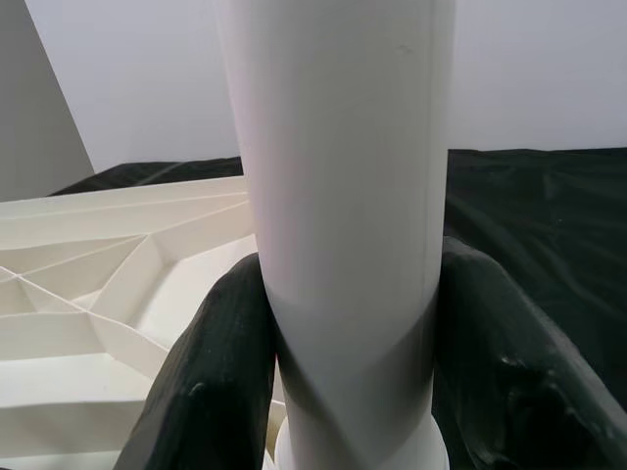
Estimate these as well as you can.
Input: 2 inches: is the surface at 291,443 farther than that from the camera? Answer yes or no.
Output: Yes
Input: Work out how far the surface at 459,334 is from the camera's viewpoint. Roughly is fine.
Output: 3 inches
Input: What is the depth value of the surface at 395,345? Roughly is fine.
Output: 3 inches
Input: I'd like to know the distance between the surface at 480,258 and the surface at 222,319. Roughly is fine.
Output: 2 inches
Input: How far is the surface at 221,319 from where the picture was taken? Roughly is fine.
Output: 3 inches
